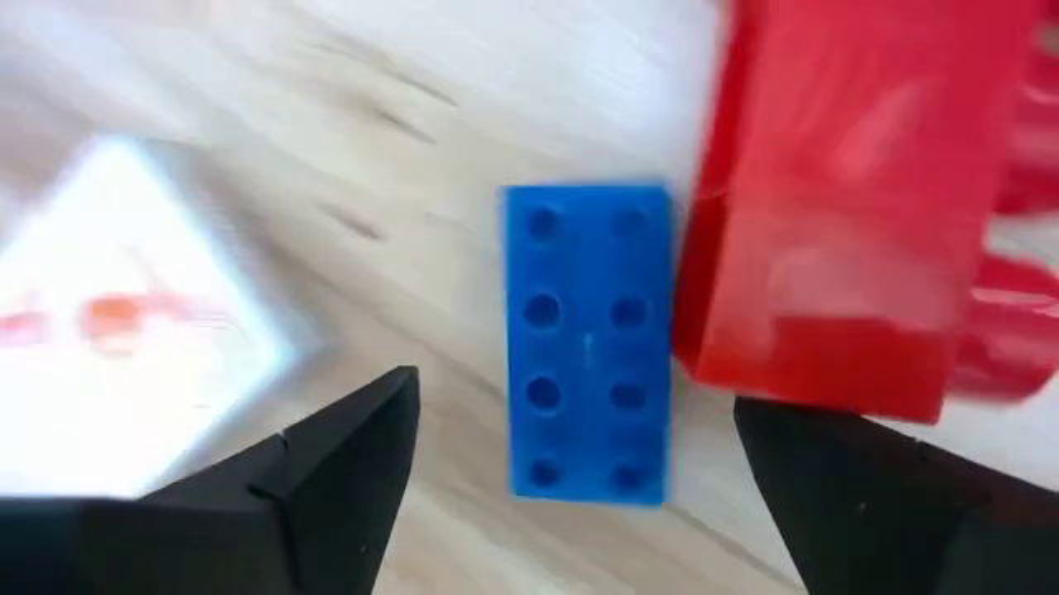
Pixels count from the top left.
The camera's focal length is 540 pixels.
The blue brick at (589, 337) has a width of 3.1cm.
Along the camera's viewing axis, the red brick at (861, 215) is 7.8cm out.
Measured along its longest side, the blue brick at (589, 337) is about 6.2cm.
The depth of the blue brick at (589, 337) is 10.2cm.
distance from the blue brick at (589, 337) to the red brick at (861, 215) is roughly 4.8cm
